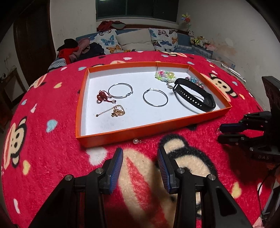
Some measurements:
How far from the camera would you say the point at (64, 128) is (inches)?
Around 6.0 inches.
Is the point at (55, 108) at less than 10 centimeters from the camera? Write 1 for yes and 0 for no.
0
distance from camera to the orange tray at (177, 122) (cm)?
14.4 centimeters.
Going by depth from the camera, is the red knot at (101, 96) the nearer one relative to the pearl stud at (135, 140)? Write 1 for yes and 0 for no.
0
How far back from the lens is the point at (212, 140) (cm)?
About 15.5 centimeters.
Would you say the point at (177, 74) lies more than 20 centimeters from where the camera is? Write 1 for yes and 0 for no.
1
